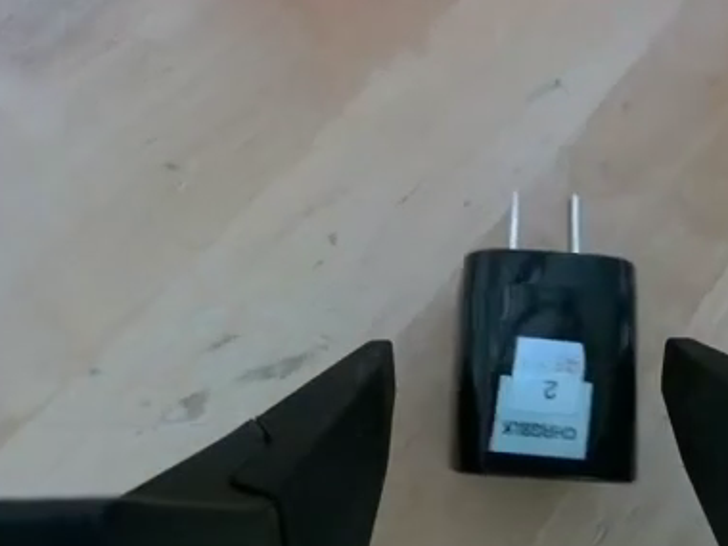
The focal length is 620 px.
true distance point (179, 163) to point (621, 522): 12.7 cm
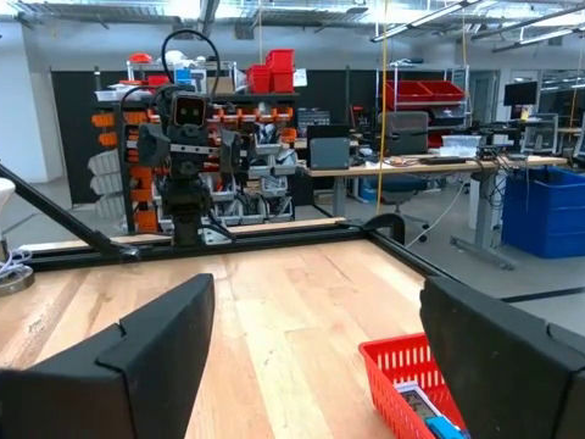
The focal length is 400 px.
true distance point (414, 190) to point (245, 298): 295.4 cm
